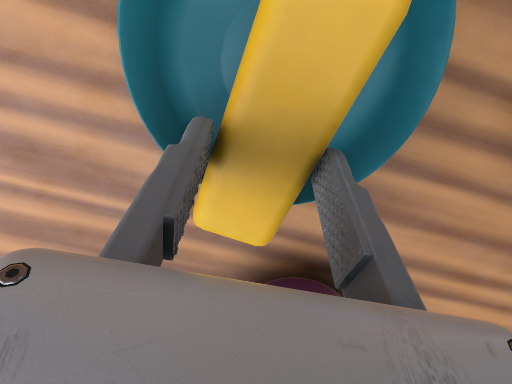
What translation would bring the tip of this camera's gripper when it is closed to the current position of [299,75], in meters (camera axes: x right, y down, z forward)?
(0.012, -0.021, -0.039)

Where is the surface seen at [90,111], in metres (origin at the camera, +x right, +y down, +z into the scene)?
(-0.127, -0.062, 0.194)

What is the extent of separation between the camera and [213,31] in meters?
0.16

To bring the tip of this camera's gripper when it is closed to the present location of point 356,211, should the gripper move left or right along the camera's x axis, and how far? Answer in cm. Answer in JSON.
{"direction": "right", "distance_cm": 3.3}

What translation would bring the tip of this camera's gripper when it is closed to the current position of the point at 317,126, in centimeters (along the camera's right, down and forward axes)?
(2.3, -0.3, -2.7)

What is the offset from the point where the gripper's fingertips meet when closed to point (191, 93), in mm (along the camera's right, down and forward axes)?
(-50, -41, 31)

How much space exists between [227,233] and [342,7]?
0.12 metres

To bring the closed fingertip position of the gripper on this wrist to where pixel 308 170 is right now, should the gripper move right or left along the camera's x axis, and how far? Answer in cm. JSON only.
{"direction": "right", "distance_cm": 2.2}

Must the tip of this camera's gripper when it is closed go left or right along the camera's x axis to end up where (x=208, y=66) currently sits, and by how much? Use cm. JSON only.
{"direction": "left", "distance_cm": 3.8}

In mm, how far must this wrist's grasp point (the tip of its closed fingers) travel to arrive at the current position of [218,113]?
60

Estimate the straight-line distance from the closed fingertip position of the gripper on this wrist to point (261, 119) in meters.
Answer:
0.03

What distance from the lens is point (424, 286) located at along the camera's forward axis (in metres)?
0.28

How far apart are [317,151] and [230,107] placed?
0.154 feet

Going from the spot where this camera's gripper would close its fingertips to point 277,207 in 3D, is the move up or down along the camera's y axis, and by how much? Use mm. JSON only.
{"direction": "down", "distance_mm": 36}

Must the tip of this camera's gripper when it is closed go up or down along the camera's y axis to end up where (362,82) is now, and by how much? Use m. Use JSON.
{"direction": "up", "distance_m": 0.020}

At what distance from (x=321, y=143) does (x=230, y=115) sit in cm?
4.6

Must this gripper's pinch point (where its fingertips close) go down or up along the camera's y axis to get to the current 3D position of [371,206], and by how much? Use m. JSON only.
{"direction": "down", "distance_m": 0.033}

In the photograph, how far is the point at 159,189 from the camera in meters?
0.08

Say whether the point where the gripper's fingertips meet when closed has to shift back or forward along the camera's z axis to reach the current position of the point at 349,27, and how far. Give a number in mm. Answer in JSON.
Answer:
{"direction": "back", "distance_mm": 48}

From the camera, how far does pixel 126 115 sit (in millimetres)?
196
